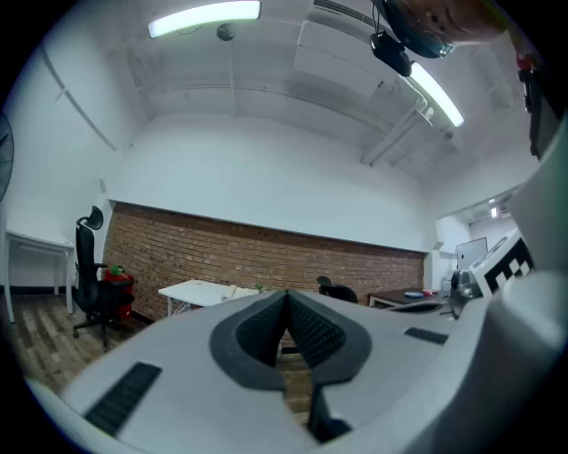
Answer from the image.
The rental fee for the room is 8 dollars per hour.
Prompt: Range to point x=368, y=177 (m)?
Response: 1.84 m.

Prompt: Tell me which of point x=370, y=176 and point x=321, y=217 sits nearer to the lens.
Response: Point x=321, y=217.

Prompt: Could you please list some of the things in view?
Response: Office chairs, tables, ceiling lights, gripper

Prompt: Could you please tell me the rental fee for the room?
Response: The rental fee is 8 dollars per hour.

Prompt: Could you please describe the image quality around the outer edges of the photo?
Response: Dark corners, fisheye distortion

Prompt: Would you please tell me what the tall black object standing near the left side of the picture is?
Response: It is a black office chair.

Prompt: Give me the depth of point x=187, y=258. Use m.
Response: 1.24 m.

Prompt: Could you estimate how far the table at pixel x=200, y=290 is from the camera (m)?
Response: 0.92 m.

